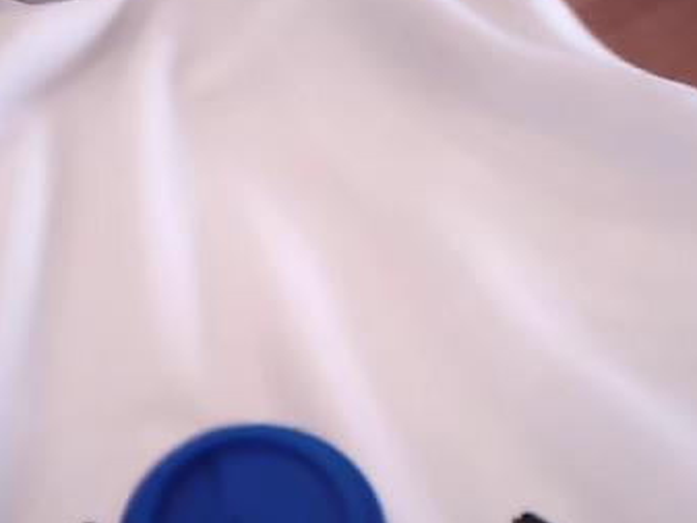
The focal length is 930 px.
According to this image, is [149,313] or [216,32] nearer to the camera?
[149,313]

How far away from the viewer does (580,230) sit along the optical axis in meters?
0.263

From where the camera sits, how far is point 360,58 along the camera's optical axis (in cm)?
30.7

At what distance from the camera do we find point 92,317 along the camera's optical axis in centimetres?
22.7

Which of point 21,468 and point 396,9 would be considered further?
point 396,9

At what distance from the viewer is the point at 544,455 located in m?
0.209

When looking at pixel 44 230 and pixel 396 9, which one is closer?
pixel 44 230

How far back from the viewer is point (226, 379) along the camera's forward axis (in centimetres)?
21.7

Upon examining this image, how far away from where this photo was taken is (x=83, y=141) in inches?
10.66

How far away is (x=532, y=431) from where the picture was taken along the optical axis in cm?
21.4

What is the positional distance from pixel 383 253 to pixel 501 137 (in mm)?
60

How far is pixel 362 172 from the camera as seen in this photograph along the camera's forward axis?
0.275 m

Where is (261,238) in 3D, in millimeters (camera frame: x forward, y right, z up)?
(253, -23, 6)

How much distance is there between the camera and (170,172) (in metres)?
0.267

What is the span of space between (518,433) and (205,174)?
0.380 feet

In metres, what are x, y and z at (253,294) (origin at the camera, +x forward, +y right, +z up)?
(0.238, -0.024, -0.008)

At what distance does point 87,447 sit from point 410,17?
0.611ft

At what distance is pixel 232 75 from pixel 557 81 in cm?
10.0

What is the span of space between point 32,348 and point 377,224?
0.098 metres

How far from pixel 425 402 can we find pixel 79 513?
0.268 feet

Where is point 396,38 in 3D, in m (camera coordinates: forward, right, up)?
(0.313, 0.015, 0.072)
